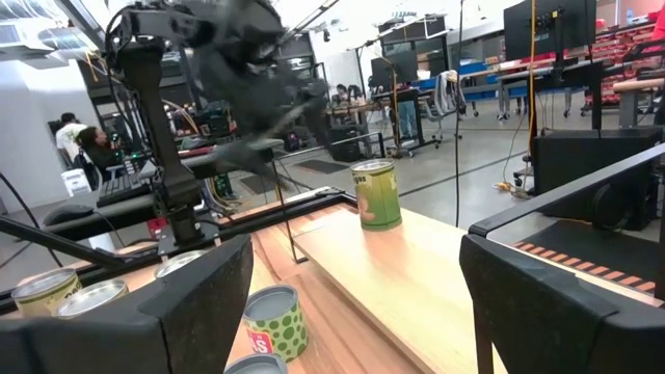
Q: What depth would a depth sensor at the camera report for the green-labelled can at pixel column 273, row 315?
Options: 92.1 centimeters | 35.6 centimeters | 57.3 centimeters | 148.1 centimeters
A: 35.6 centimeters
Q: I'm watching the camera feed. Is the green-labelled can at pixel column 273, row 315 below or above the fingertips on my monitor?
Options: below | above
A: below
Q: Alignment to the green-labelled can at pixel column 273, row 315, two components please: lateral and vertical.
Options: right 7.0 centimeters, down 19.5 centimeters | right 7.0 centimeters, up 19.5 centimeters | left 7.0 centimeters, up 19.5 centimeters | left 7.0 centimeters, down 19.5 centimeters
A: left 7.0 centimeters, down 19.5 centimeters
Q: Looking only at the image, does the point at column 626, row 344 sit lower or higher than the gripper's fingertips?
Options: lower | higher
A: lower
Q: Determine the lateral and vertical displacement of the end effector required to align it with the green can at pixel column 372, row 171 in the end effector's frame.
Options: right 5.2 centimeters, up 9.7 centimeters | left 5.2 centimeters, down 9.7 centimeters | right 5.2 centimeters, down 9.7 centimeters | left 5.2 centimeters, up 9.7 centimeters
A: right 5.2 centimeters, down 9.7 centimeters
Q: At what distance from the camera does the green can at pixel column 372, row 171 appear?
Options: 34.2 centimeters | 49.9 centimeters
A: 49.9 centimeters
